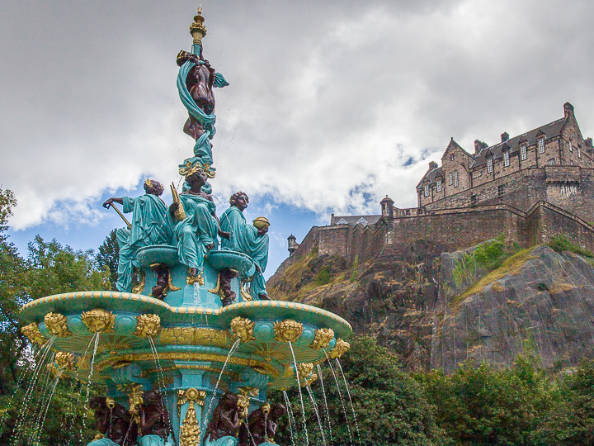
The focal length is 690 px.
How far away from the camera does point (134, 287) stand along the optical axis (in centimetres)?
951

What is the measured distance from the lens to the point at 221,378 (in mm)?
8754

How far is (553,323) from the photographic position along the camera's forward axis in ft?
150

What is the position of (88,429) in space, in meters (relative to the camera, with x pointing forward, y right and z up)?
(19.50, -5.80, -5.74)

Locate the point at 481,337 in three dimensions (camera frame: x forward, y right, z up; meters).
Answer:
(46.08, 12.47, -7.73)

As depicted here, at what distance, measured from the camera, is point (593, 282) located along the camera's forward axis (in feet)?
159

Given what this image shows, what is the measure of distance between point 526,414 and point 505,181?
145 ft

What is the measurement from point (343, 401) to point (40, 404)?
9.14m

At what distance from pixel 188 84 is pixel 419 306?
44.4 metres

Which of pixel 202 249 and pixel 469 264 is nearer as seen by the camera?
pixel 202 249

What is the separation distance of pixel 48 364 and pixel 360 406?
14.1 metres

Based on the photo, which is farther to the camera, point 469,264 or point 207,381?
point 469,264

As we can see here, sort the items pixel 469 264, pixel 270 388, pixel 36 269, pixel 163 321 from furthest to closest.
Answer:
pixel 469 264 > pixel 36 269 > pixel 270 388 > pixel 163 321

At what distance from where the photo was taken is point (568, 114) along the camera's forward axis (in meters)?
70.8

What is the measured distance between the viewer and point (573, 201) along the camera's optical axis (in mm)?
63964

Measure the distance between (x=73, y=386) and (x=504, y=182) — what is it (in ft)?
192

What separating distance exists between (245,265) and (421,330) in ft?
141

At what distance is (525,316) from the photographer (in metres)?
46.4

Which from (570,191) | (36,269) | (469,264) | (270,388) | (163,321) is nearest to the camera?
(163,321)

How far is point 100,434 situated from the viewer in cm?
885

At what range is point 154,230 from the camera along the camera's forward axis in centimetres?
931

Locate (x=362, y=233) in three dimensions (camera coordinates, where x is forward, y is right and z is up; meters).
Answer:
(64.66, 6.18, -0.97)

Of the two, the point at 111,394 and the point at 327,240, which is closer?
the point at 111,394
